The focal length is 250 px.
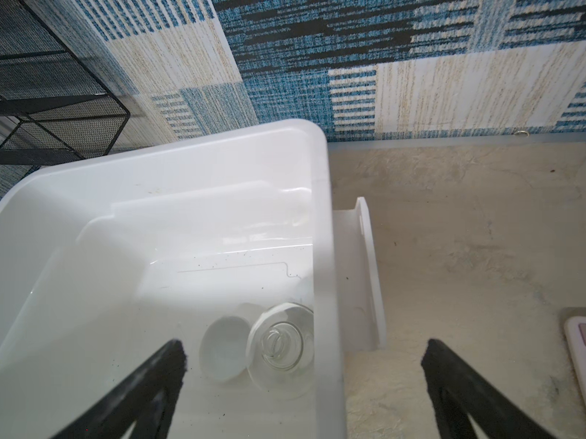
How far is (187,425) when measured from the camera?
0.901 feet

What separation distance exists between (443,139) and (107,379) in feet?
1.86

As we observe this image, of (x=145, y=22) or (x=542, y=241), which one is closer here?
(x=542, y=241)

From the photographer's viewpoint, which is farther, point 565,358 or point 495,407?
point 565,358

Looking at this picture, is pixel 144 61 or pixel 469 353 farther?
pixel 144 61

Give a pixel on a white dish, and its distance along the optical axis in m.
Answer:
(225, 351), 0.277 m

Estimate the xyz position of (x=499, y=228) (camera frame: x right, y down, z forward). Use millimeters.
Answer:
(250, 10, 287)

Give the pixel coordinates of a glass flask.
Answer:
(282, 346)

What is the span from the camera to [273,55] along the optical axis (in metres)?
0.36

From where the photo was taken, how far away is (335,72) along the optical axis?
36.3 cm

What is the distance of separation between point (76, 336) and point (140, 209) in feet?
0.49

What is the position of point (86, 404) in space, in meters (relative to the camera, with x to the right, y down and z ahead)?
(-0.239, 0.202, 0.303)

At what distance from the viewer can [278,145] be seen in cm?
21.9

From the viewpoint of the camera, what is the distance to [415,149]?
0.38 m

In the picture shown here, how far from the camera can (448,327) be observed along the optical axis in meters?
0.25

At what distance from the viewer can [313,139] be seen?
192mm

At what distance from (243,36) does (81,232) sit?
0.32m

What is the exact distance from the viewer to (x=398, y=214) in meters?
0.33
